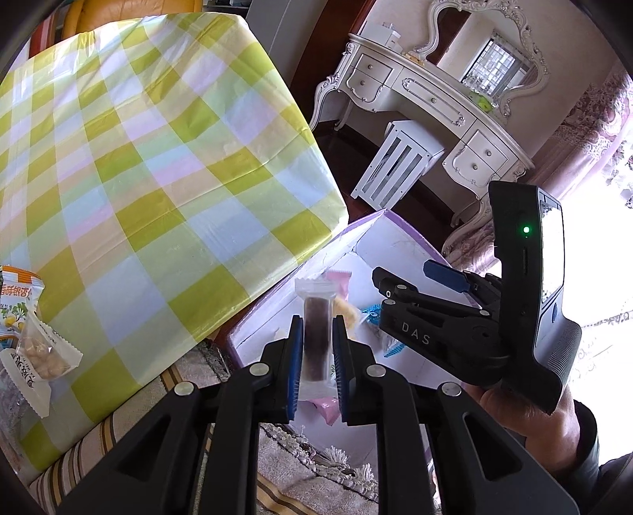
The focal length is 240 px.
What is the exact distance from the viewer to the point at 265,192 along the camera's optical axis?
0.25 metres

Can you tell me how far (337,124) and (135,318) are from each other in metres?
1.93

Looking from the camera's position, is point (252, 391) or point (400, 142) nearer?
point (252, 391)

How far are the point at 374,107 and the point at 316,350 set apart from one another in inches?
52.82

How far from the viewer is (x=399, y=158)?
3.356 feet

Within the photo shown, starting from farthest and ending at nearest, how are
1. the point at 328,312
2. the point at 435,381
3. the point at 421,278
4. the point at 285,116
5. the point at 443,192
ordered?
the point at 443,192 → the point at 421,278 → the point at 435,381 → the point at 285,116 → the point at 328,312

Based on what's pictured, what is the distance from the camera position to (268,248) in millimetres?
215

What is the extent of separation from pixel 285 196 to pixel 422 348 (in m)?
0.20

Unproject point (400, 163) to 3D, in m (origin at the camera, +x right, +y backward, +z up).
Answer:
(0.388, -1.035, 0.470)

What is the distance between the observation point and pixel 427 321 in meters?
0.13

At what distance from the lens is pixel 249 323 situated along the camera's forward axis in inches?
8.73

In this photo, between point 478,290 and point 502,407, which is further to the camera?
point 478,290

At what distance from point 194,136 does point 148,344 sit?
24.6 cm

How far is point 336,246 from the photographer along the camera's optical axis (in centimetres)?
32.5

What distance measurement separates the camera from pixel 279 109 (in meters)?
0.24

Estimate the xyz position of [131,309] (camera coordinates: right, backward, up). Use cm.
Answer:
(-13.9, -14.1, -3.4)

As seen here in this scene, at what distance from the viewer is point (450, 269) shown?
20.7cm

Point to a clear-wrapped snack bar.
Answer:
[315,337]

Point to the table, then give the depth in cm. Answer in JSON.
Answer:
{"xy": [158, 159], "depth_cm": 21.8}
